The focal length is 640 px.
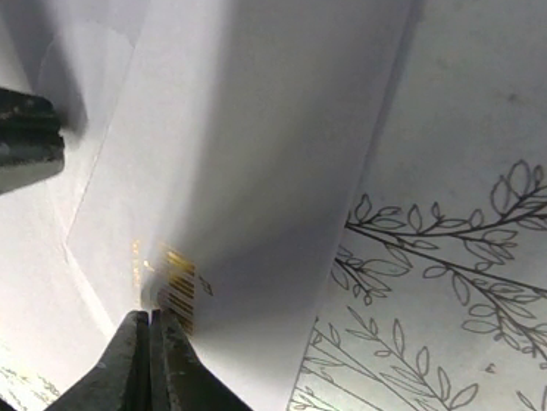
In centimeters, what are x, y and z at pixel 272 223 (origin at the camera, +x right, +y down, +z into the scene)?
(-0.1, 0.3, 10.6)

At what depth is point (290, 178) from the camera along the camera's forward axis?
98 millimetres

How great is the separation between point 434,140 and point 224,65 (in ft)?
0.10

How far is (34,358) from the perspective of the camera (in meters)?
0.23

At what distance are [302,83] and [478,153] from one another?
2.3 cm

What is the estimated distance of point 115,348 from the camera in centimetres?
11.0

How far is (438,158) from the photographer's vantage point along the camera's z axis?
3.29 inches

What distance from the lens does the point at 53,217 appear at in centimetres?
14.5

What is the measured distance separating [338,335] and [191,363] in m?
0.03

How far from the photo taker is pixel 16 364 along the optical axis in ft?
0.81

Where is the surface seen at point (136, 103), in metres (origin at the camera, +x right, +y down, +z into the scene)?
(-0.023, -0.017, 0.104)

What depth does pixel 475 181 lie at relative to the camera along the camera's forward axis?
0.274ft

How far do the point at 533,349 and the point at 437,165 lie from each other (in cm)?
3.2

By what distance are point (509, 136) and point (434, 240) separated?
2.0 cm

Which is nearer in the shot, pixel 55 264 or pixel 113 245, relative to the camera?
pixel 113 245

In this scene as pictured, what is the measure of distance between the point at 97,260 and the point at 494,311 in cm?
8.8

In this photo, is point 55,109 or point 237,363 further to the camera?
point 237,363

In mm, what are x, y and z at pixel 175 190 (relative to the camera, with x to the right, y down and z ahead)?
(-18, -3, 114)

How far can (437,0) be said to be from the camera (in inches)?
2.81

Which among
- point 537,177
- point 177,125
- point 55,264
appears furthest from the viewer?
point 55,264

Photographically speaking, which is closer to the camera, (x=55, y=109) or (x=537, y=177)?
(x=537, y=177)

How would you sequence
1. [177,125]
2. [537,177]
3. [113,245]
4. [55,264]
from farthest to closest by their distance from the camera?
1. [55,264]
2. [113,245]
3. [177,125]
4. [537,177]

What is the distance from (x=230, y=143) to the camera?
0.10 metres
